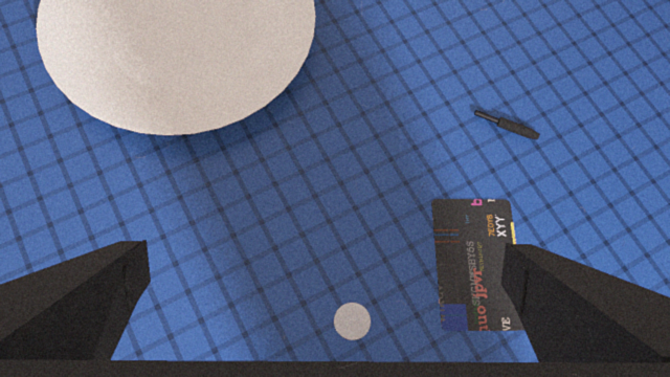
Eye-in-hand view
I want to know how far the card at pixel (x=473, y=264) is from the coin at pixel (x=352, y=320). (Unit: inches) Tell me briefly.

My estimate is 3.4 inches.

Say the depth of the plate at pixel (x=174, y=58). (Unit: inches) Tell me briefly.

Around 15.3 inches.

In this picture, how far from the camera is the plug at pixel (x=510, y=126) in inches? Tell me briefly.

Maybe 15.1 inches.

The coin at pixel (x=352, y=320) or the surface at (x=509, y=2): which one is nearer the camera? Tell me briefly.

The coin at pixel (x=352, y=320), by the look of it.

What's the depth of the card at pixel (x=473, y=264) in this frame in inches? Tell me briefly.

Roughly 13.9 inches.

Give me the depth of the surface at (x=292, y=119). (Unit: inches) Tell me briefly.

Close to 15.0 inches.

